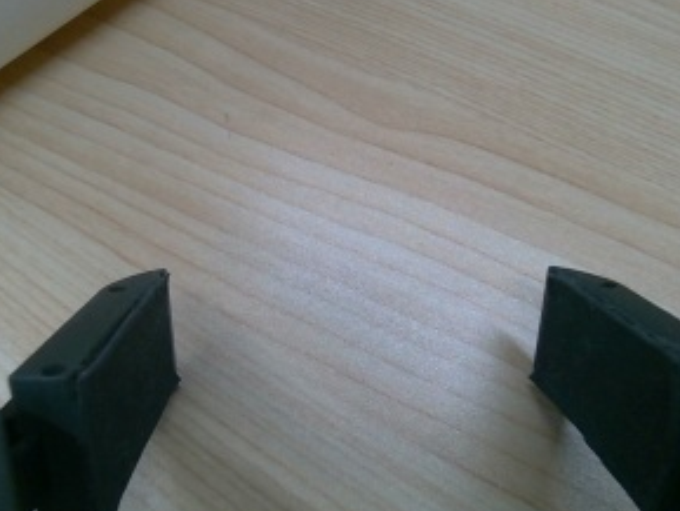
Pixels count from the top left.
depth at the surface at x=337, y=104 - 6 in
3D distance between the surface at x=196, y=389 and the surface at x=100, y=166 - 3 in
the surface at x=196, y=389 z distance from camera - 4 in
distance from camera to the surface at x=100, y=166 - 5 in
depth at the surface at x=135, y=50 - 6 in
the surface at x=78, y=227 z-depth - 5 in
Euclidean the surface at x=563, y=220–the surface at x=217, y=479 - 4 in
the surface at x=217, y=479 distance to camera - 4 in
